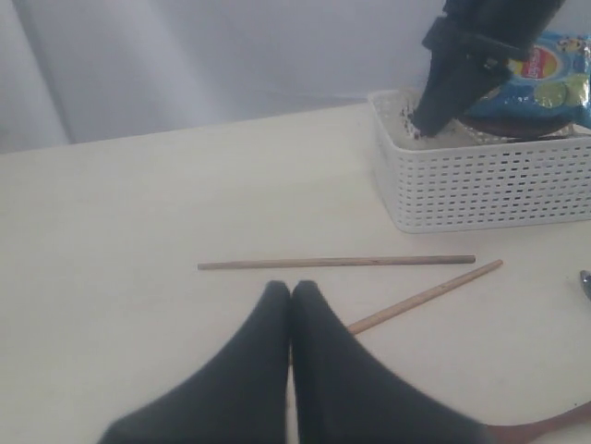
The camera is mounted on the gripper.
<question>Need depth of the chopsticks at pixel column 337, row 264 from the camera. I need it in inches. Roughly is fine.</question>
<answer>The estimated depth of the chopsticks at pixel column 337, row 264 from the camera is 16in.</answer>
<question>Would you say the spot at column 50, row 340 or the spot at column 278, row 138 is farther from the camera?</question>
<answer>From the camera's viewpoint, the farther of the spot at column 50, row 340 and the spot at column 278, row 138 is the spot at column 278, row 138.</answer>
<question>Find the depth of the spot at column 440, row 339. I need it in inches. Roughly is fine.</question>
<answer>The camera depth at the spot at column 440, row 339 is 13in.</answer>
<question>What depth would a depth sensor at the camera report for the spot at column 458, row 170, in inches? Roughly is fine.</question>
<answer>The photo places the spot at column 458, row 170 at a depth of 15in.</answer>
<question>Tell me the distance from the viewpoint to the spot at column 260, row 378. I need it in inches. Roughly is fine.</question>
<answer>In this image, the depth of the spot at column 260, row 378 is roughly 3in.</answer>
